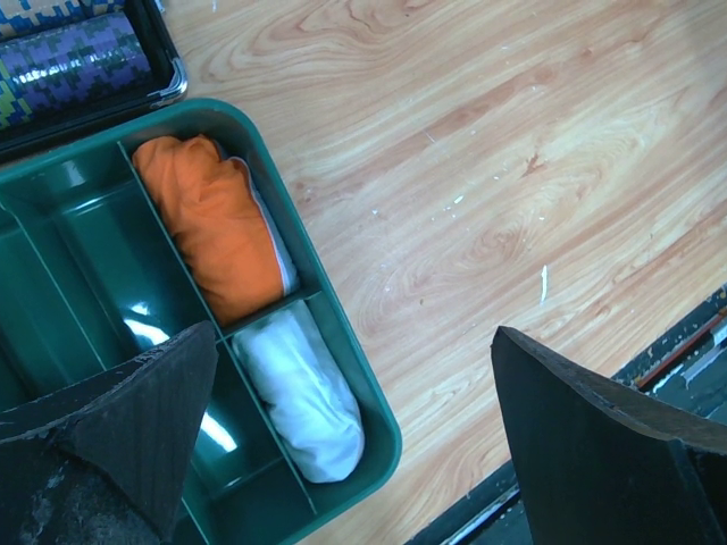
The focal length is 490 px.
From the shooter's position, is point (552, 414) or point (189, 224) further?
point (189, 224)

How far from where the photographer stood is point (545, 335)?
0.419m

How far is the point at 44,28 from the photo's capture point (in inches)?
10.42

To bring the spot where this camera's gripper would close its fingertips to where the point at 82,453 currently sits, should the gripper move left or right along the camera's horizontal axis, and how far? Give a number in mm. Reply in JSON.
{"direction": "left", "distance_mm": 41}

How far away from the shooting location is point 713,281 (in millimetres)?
479

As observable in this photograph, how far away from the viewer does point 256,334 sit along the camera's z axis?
0.971 ft

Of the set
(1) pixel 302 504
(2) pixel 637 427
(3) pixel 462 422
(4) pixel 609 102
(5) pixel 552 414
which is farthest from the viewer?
(4) pixel 609 102

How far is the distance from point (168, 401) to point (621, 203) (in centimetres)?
43.8

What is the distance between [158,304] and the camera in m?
0.317

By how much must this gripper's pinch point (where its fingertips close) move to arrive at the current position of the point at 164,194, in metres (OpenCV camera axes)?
(-0.102, -0.060, 0.109)

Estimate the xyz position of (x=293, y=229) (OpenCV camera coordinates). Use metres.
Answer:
(-0.038, -0.023, 0.269)

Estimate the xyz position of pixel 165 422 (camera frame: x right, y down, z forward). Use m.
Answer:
(-0.045, 0.034, 0.109)

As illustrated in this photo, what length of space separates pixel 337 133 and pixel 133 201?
0.146 m

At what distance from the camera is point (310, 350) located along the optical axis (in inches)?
12.16

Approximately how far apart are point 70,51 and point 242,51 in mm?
108

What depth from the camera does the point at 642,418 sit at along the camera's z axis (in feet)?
0.269

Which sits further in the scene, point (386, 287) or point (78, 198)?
point (386, 287)

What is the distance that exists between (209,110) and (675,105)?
427mm

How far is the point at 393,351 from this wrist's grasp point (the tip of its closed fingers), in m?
0.231

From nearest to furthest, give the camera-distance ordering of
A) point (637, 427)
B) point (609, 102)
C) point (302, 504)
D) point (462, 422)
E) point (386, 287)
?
point (637, 427) → point (302, 504) → point (386, 287) → point (462, 422) → point (609, 102)

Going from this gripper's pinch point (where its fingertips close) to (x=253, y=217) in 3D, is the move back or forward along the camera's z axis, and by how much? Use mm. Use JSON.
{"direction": "forward", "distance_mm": 125}

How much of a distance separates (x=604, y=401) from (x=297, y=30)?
33.0 cm

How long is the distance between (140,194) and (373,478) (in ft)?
0.743

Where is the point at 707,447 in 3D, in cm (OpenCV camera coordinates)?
(4.5, 2.3, 6.4)

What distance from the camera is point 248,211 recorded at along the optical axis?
273mm

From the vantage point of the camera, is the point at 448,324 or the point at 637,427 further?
the point at 448,324

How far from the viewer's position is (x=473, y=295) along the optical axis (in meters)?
0.395
